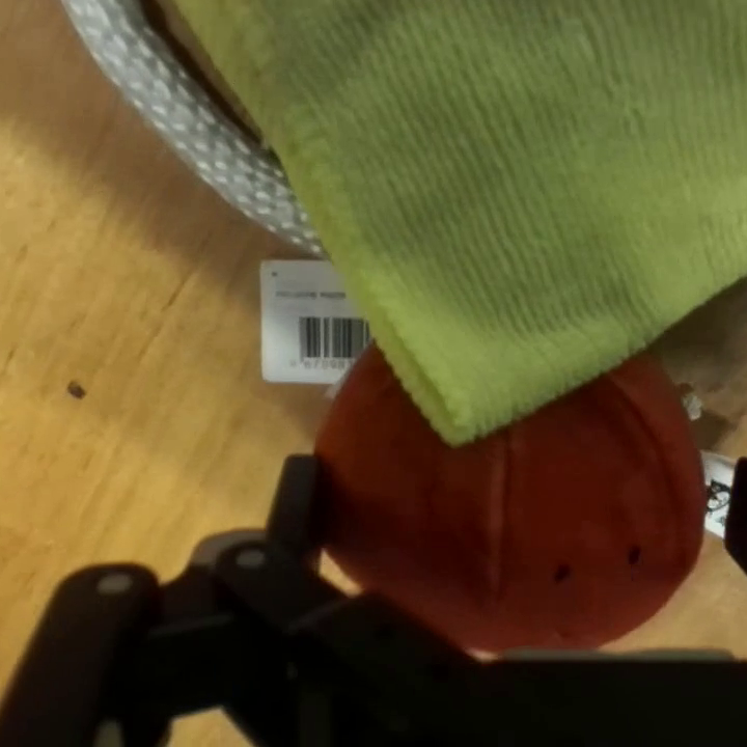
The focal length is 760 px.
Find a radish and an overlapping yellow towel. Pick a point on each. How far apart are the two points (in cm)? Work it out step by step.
Radish: at (537, 534), depth ≈ 12.9 cm
Overlapping yellow towel: at (568, 177), depth ≈ 11.8 cm
Offset across the image ≈ 5.8 cm
Depth offset = 12.9 - 11.8 = 1.1 cm
Straight-line distance = √(offset across the image² + depth offset²) = √(5.8² + 1.1²) = 5.9 cm
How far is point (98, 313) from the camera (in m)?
0.186
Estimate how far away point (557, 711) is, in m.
0.080
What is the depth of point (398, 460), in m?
0.136
